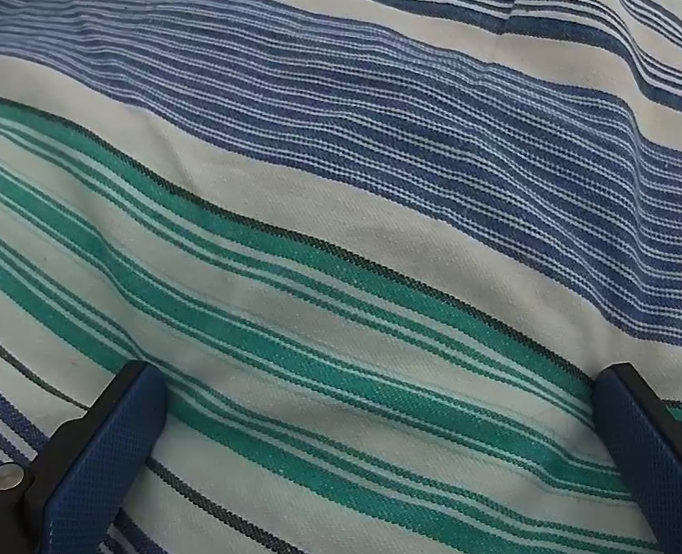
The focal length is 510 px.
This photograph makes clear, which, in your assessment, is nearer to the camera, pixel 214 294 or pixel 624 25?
pixel 214 294

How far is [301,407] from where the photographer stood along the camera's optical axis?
0.294ft

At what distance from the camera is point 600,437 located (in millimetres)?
88

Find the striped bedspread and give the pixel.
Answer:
(304,141)

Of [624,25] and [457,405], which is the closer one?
[457,405]

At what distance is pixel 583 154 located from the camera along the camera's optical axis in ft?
0.33

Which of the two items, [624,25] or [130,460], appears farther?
[624,25]

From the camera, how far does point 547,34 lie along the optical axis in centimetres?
11.9

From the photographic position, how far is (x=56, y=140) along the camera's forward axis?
0.384 ft

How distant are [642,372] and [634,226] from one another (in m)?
0.03

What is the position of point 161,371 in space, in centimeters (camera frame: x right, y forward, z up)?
(-3.7, 9.7, -2.0)

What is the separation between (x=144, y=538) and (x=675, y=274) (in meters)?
0.12

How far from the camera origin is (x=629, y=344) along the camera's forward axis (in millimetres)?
90

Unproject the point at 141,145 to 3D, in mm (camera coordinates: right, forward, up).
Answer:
(-49, 112, 30)

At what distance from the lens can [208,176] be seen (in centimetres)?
10.6

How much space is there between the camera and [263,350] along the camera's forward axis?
93 mm

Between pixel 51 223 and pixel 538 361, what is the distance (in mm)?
112
